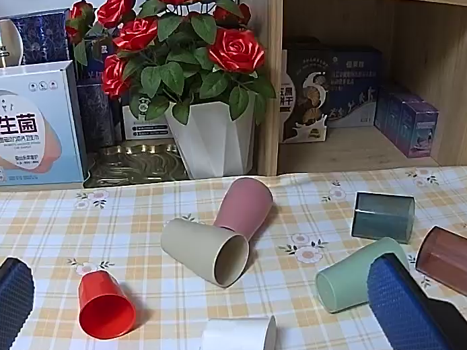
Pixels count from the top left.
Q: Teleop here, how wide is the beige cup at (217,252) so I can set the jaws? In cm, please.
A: Roughly 6.2 centimeters
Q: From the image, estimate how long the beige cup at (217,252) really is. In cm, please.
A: Roughly 11.8 centimeters
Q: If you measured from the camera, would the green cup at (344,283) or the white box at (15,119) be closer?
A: The green cup
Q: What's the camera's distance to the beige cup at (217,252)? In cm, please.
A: Roughly 47.5 centimeters
